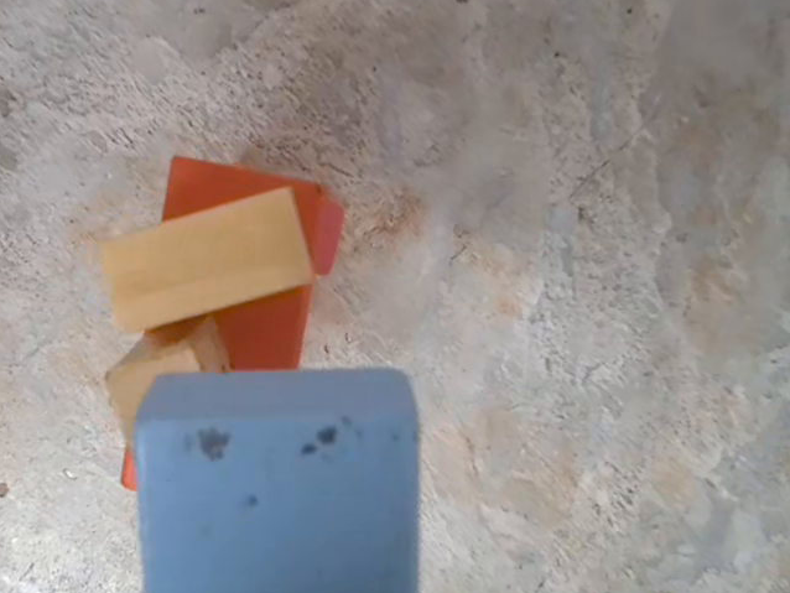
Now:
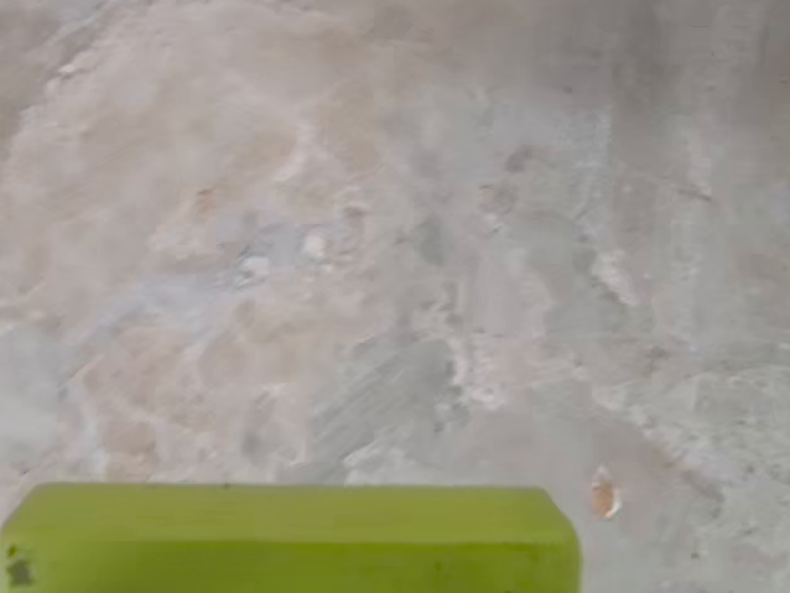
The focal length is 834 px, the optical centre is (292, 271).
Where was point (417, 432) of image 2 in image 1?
out of view
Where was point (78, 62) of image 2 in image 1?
out of view
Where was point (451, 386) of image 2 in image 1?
out of view
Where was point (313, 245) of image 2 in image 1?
out of view
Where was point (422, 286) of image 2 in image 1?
out of view
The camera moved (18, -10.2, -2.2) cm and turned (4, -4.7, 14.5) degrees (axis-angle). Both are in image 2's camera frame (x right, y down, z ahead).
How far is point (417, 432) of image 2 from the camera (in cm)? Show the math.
Same point in image 1: out of view, so can't triangulate
Estimated depth ≈ 21.4 cm
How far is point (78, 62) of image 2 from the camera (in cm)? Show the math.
Same point in image 1: out of view, so can't triangulate
Estimated depth ≈ 21.7 cm
